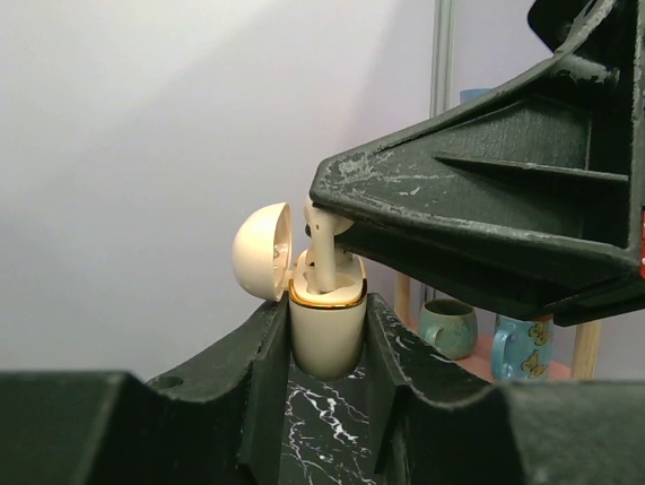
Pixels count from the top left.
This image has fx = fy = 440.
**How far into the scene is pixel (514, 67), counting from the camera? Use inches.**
32.2 in

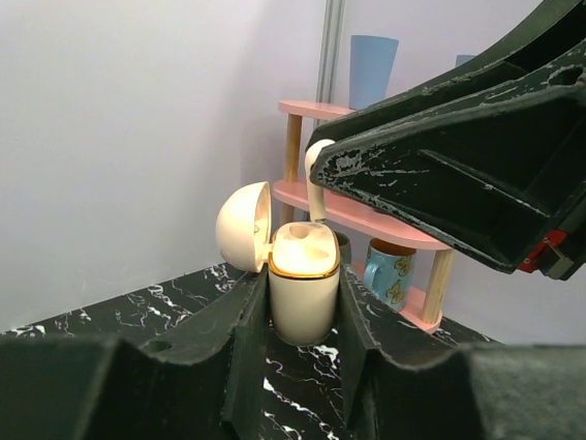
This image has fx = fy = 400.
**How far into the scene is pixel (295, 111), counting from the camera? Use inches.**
29.0 in

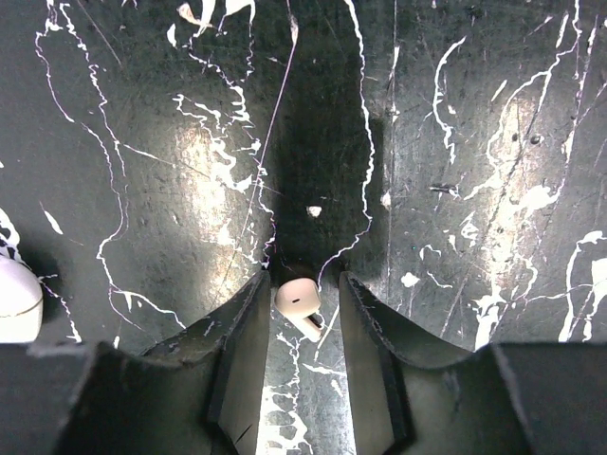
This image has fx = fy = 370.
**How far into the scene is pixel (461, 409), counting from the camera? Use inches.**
1.5 in

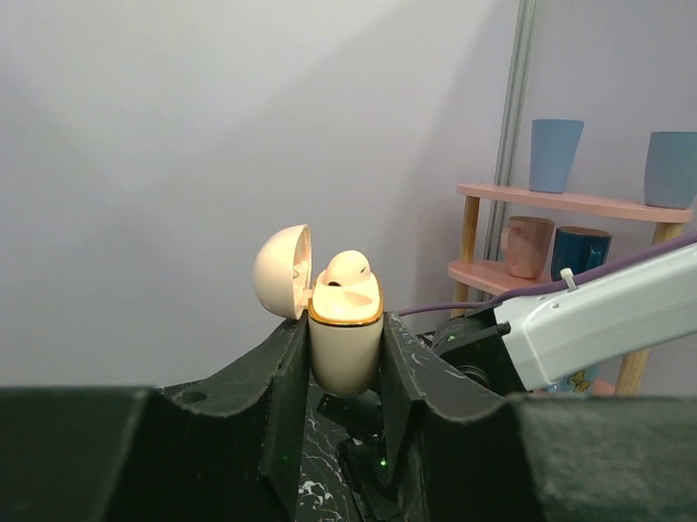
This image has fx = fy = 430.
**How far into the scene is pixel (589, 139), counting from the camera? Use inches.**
32.4 in

